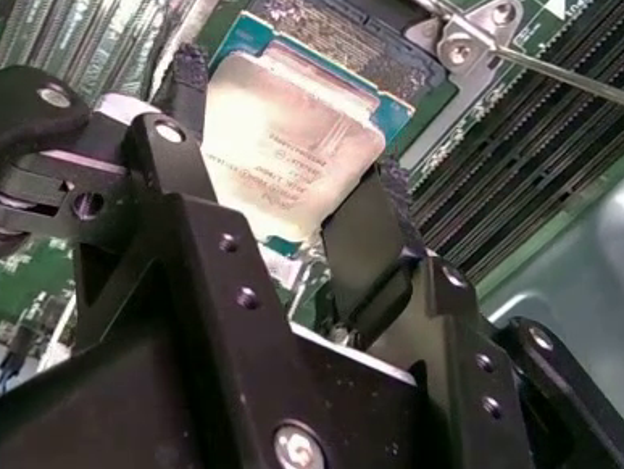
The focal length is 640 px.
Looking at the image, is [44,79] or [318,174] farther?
[318,174]

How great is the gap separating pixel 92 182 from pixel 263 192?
2.33 inches

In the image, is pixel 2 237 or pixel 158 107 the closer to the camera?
pixel 2 237

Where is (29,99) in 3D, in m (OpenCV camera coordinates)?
(-0.044, -0.021, 0.094)

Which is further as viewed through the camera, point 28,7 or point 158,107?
point 28,7

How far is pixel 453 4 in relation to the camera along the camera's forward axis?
6.26 inches

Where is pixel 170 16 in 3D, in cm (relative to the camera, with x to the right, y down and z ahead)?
(-3.5, -5.5, 15.4)

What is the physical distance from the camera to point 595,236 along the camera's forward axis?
196mm

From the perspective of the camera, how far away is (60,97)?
99 millimetres

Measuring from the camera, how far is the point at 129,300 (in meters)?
0.089

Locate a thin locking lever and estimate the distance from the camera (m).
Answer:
(619, 97), 0.126 m

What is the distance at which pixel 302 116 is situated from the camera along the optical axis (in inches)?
5.52

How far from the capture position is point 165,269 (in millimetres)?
84

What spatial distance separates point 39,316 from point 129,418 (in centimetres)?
17.5

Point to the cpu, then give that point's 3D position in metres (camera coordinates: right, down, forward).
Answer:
[281,128], at (-0.007, -0.024, 0.142)

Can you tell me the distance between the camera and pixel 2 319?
22.1 centimetres

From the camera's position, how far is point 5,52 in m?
0.155

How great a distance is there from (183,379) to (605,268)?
0.496 feet
